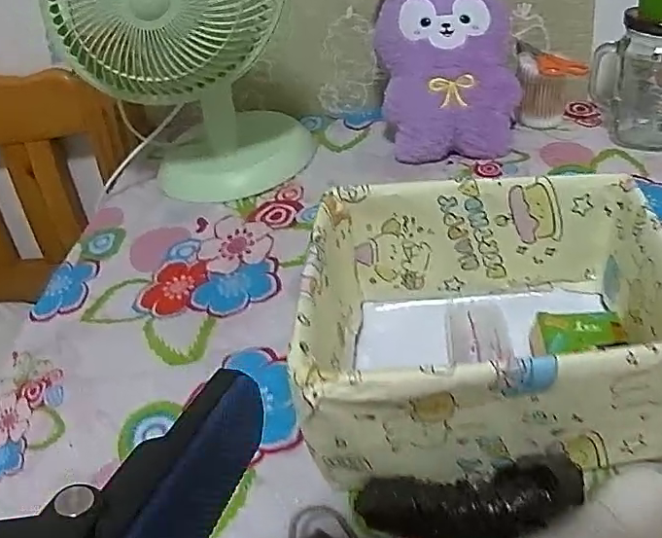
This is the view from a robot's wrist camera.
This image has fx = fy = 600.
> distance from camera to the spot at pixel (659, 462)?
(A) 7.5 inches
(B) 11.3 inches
(B)
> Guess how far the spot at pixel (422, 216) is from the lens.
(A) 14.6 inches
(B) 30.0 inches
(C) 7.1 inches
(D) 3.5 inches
(A)
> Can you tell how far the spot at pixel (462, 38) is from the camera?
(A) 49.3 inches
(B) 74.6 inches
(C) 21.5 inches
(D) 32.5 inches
(C)
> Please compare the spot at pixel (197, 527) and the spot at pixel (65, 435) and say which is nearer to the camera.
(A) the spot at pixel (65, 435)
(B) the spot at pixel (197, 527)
(B)
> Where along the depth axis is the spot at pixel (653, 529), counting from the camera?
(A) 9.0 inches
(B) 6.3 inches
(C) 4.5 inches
(A)
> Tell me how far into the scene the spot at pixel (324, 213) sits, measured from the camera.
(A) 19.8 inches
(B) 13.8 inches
(B)
